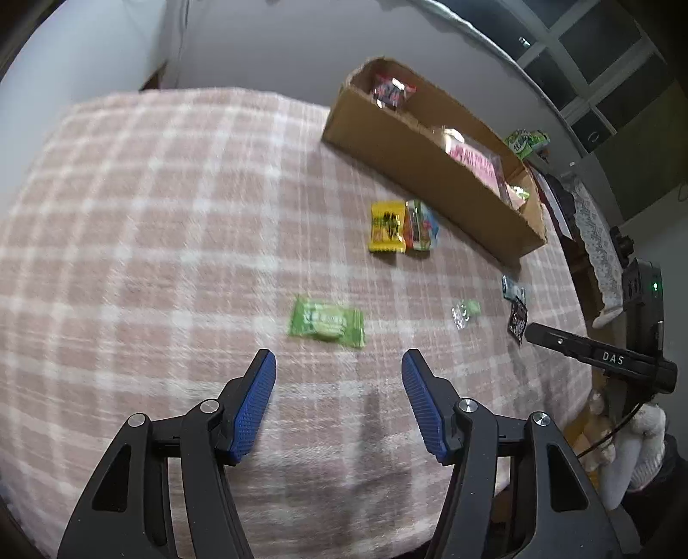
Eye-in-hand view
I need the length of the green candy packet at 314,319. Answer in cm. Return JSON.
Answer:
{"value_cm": 4.6}
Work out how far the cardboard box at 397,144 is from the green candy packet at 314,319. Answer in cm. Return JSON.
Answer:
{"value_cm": 15.7}
